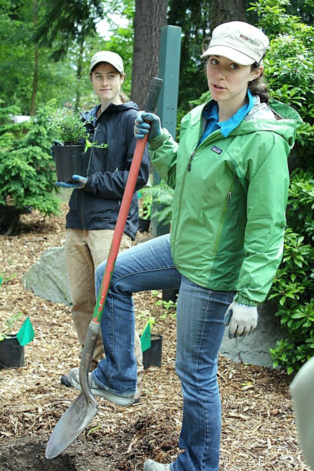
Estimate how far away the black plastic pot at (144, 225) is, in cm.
705.1
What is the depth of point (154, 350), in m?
4.164
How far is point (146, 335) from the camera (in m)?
3.881
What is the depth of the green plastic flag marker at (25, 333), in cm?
400.4
